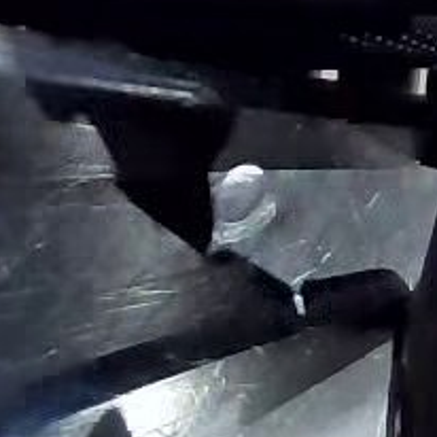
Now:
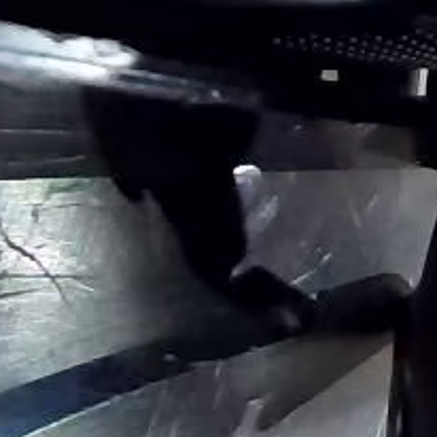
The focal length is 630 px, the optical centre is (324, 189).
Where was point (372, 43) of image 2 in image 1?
on the gripper
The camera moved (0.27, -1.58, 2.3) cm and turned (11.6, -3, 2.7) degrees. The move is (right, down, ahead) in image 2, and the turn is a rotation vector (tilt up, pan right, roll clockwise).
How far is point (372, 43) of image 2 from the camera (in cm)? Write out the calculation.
Match in image 1: it moves with the camera, so can't triangulate
Depth ≈ 9.3 cm
